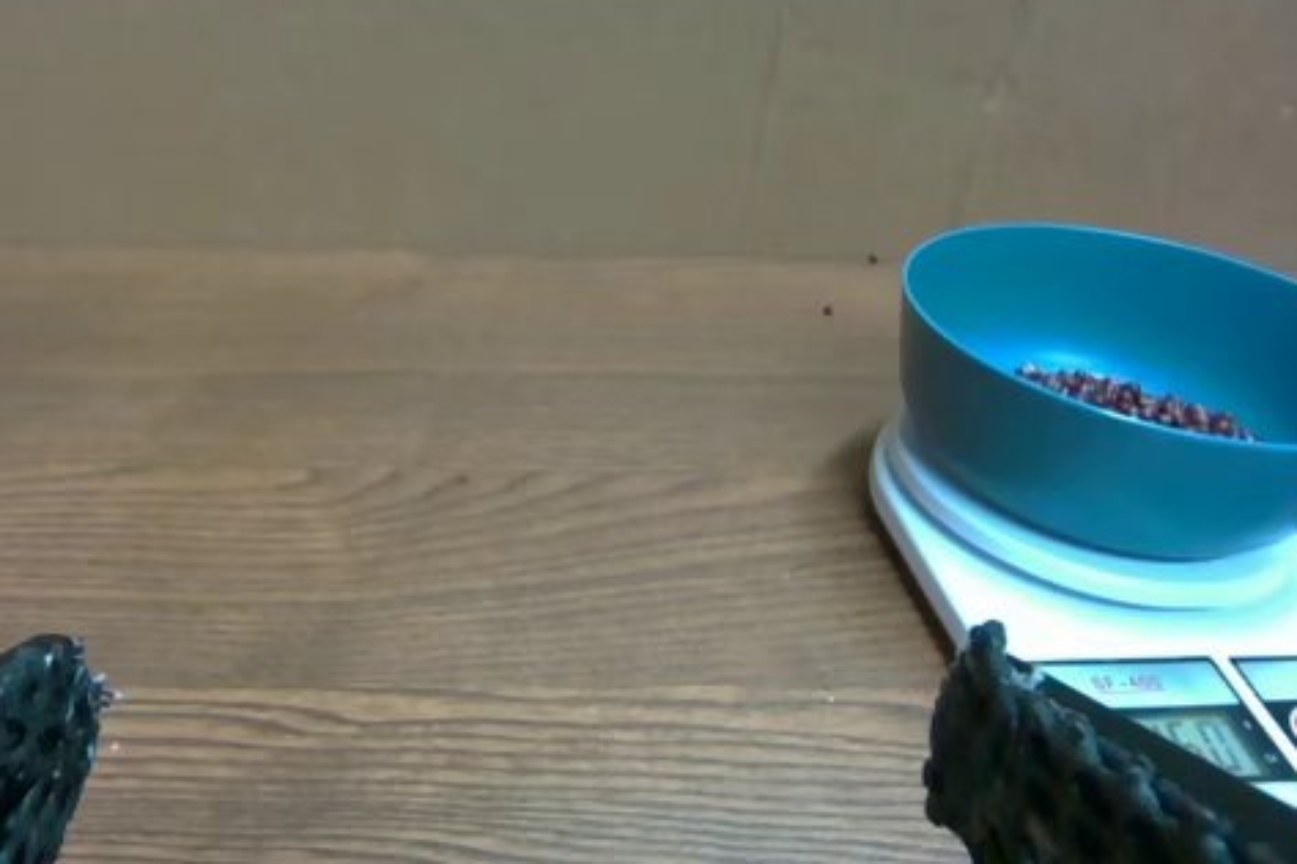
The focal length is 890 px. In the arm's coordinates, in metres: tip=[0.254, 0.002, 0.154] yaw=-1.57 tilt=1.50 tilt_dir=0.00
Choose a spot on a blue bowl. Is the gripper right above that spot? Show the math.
Blue bowl: pixel (1133, 305)
Spot straight below the gripper: below the picture
Gap right in the picture ~ 0.270 m
Gap up in the picture ~ 0.286 m
Picture right, in the arm's axes = (cos(yaw), sin(yaw)) = (cos(-1.57), sin(-1.57)) = (0.001, -1.000)
Picture up, in the arm's axes = (-sin(yaw), cos(yaw)) = (1.000, 0.001)
Move = gap right * picture right + gap up * picture up = 0.270 * (0.001, -1.000) + 0.286 * (1.000, 0.001) = (0.286, -0.270) m
Target = tip + move = (0.254, 0.002) + (0.286, -0.270) = (0.540, -0.268) m
Length of the move = sqrt(0.286**2 + (-0.270)**2) = 0.393 m
Lined up (within 0.02 m)? 0.393 >= 0.02, so no
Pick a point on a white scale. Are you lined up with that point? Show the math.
White scale: pixel (1243, 648)
Spot straight below the gripper: below the picture
Gap right in the picture ~ 0.244 m
Gap up in the picture ~ 0.142 m
Picture right, in the arm's axes = (cos(yaw), sin(yaw)) = (cos(-1.57), sin(-1.57)) = (0.001, -1.000)
Picture up, in the arm's axes = (-sin(yaw), cos(yaw)) = (1.000, 0.001)
Move = gap right * picture right + gap up * picture up = 0.244 * (0.001, -1.000) + 0.142 * (1.000, 0.001) = (0.142, -0.244) m
Target = tip + move = (0.254, 0.002) + (0.142, -0.244) = (0.396, -0.242) m
Length of the move = sqrt(0.142**2 + (-0.244)**2) = 0.282 m
Lined up (within 0.02 m)? 0.282 >= 0.02, so no
